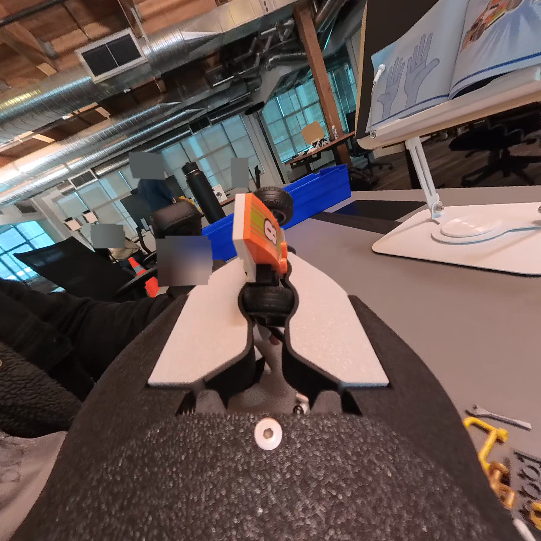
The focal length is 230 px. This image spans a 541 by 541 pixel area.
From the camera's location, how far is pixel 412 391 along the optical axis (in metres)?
0.061

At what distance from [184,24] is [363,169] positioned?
3.248 meters

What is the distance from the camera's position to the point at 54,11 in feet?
8.780

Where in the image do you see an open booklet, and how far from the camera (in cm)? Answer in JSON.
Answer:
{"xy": [459, 55], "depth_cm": 23.8}

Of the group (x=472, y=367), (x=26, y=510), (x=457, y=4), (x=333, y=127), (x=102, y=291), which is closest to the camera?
(x=472, y=367)

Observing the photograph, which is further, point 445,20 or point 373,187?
point 373,187

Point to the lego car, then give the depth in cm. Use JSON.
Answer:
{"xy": [259, 234], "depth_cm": 8.4}

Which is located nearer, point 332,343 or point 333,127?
point 332,343

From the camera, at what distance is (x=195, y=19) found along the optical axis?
2.927 m

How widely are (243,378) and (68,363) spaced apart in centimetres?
39.5

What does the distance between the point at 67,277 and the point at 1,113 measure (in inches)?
133.05

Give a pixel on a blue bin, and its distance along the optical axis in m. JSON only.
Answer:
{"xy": [315, 189], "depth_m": 0.729}

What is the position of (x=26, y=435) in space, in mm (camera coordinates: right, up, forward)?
(-270, -184, 255)

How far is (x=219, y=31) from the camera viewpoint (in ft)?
9.942

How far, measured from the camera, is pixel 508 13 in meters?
0.191

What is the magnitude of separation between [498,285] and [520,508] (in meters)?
0.194

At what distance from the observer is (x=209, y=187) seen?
1042 millimetres

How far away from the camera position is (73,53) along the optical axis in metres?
3.142

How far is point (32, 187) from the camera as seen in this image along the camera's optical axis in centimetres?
450.2

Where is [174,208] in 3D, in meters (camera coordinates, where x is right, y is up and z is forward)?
(-0.089, 0.057, 0.215)
